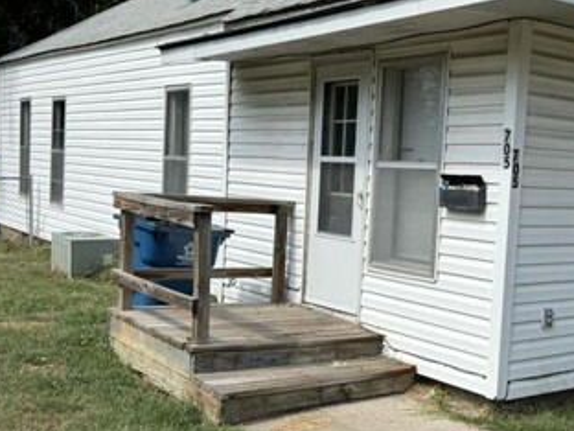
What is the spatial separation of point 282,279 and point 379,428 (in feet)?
7.56

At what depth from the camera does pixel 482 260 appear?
5.20 m

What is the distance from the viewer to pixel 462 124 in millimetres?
5413

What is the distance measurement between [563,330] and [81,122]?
8.82 m

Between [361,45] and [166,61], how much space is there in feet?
7.39

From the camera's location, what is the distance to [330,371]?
557 cm

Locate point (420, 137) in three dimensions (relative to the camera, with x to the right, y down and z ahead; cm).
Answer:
(92, -54, 589)

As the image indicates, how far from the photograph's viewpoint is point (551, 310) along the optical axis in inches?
210

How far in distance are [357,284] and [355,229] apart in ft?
1.34

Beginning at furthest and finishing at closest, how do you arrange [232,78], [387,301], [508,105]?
[232,78]
[387,301]
[508,105]

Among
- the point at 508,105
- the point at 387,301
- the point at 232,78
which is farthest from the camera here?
the point at 232,78

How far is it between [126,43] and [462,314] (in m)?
6.95

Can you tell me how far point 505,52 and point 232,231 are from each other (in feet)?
11.0

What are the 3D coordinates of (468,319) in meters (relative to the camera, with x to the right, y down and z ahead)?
(1.13, 0.65, 5.30)

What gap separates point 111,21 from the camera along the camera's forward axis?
42.3 feet

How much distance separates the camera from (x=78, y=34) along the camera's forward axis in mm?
13460

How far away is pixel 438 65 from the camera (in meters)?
5.70

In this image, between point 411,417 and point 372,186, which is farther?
point 372,186

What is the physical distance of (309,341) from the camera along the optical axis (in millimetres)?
5760

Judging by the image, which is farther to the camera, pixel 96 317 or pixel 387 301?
pixel 96 317

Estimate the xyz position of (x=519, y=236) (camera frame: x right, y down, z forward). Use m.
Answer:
(1.41, 0.13, 5.11)

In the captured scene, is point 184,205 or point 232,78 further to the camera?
point 232,78

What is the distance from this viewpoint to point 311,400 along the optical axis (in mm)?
5306
